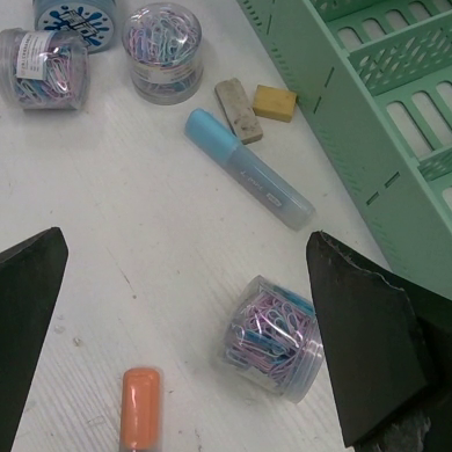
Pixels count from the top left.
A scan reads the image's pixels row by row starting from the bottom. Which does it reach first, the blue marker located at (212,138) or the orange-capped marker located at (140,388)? the orange-capped marker
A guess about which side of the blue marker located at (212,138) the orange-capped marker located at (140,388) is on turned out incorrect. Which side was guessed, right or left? right
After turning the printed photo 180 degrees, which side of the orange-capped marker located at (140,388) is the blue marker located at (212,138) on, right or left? left
